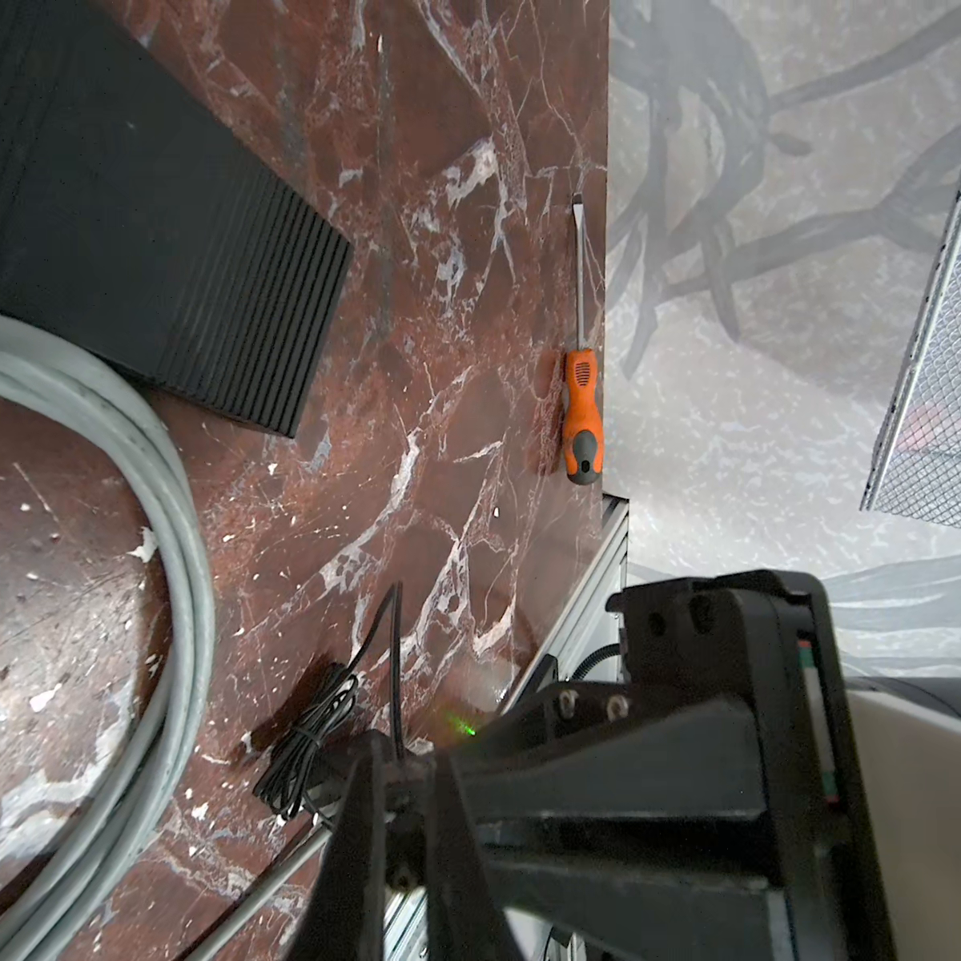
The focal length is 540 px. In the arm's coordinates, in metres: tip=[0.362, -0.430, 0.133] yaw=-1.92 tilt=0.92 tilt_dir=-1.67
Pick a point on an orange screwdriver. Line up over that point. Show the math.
Orange screwdriver: at (580, 409)
Going straight down, the gripper lands at: (92, 590)
Error right in the picture ≈ 0.344 m
Error up in the picture ≈ 0.014 m
Picture right, in the arm's axes = (cos(yaw), sin(yaw)) = (cos(-1.92), sin(-1.92)) = (-0.342, -0.940)
Picture up, in the arm's axes = (-sin(yaw), cos(yaw)) = (0.940, -0.342)
Move = error right × picture right + error up × picture up = 0.344 × (-0.342, -0.940) + 0.014 × (0.940, -0.342) = (-0.104, -0.328) m
New position = tip + move = (0.362, -0.430) + (-0.104, -0.328) = (0.258, -0.758) m
Length of the move = √((-0.104)² + (-0.328)²) = 0.344 m
Lined up already (within 0.02 m)? 0.344 ≥ 0.02, so no
